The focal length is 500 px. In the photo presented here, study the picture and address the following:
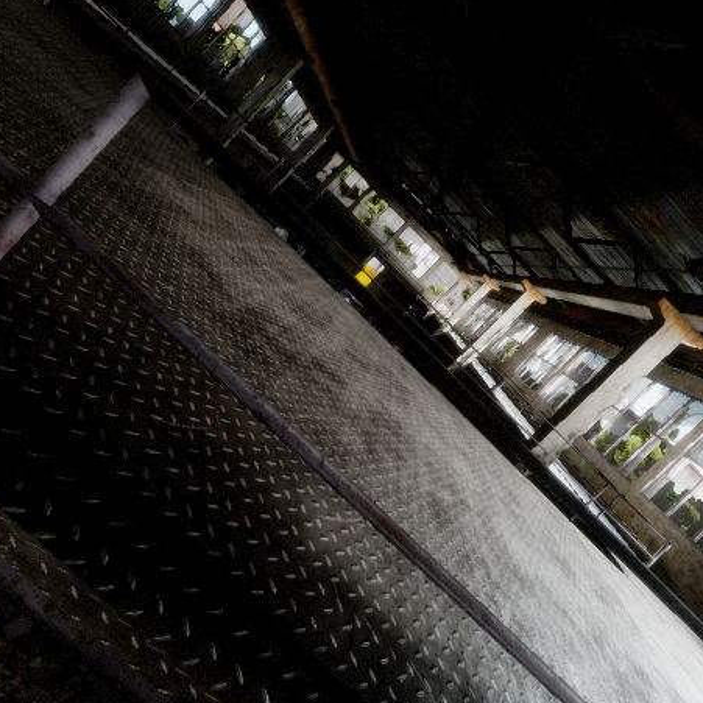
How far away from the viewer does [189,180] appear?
419 cm

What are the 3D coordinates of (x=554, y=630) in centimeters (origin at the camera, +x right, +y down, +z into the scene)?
(102, 138, 249)

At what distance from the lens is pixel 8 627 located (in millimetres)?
5039

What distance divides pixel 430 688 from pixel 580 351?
19.0 meters

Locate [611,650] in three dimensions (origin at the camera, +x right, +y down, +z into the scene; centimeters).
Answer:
(158, 180, 300)

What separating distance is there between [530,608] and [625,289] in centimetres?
1072

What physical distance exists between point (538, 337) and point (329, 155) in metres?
24.8

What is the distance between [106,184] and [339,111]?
2561 cm

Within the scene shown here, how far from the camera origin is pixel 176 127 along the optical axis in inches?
846

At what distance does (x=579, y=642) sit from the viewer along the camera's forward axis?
8.65ft

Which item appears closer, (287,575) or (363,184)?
(287,575)

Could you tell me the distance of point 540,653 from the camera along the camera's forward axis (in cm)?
213

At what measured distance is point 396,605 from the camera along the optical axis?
157 centimetres

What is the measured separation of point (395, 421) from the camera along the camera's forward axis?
3.26 m

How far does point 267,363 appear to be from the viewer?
7.58 ft

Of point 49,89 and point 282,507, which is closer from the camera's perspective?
point 282,507

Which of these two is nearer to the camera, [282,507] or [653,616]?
[282,507]

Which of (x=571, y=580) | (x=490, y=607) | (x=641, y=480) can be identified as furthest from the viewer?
(x=641, y=480)

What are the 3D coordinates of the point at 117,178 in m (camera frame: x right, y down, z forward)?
(-1.23, -0.93, 2.74)

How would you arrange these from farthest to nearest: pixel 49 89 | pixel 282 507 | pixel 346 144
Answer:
pixel 346 144 > pixel 49 89 > pixel 282 507

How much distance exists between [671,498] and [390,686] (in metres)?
37.9

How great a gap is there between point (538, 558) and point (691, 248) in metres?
9.82

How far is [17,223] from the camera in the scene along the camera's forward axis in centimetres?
84
